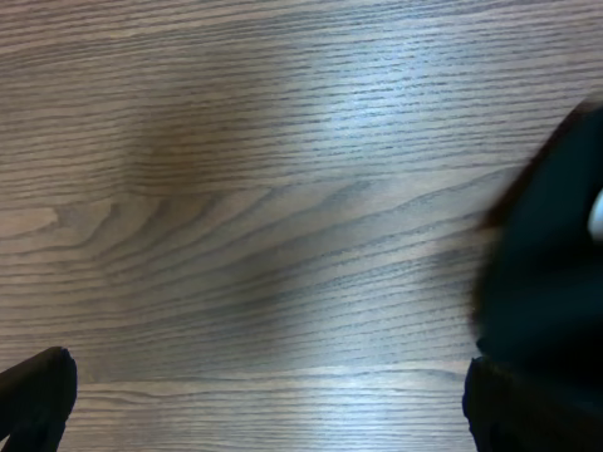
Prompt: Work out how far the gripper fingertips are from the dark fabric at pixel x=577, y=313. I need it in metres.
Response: Approximately 0.232 m.

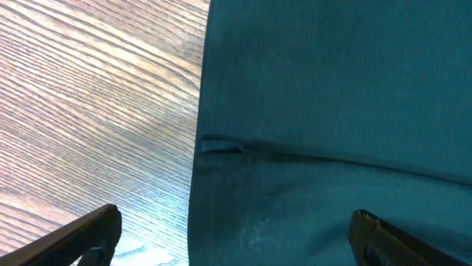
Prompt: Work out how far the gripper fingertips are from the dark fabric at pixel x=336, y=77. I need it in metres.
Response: Approximately 0.144 m.

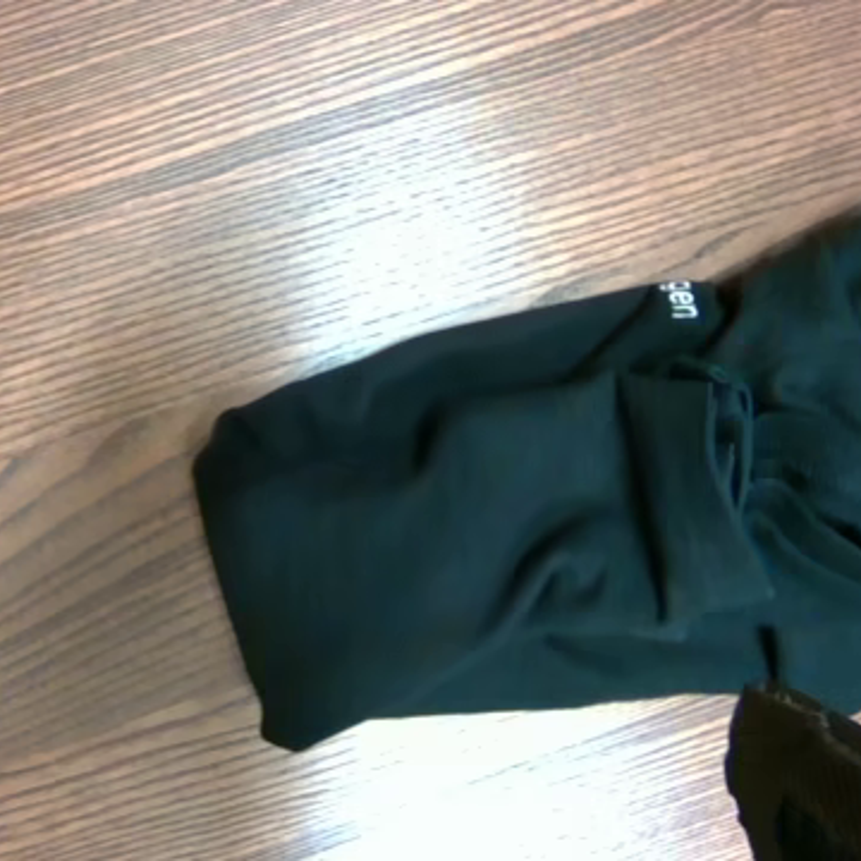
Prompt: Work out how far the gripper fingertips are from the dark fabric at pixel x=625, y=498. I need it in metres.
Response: Approximately 0.209 m.

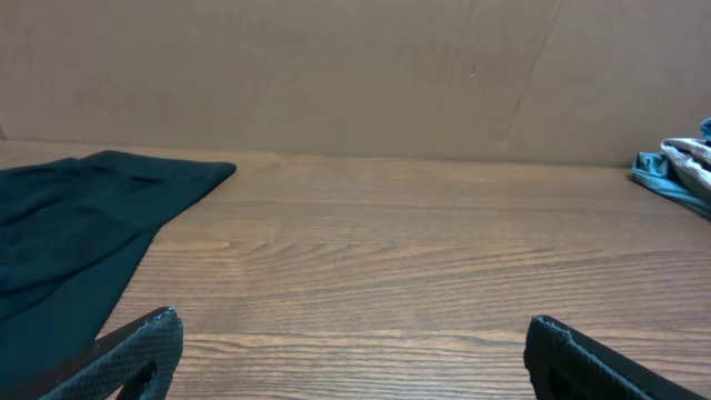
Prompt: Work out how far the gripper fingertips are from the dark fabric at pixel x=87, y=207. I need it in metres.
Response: Approximately 0.426 m.

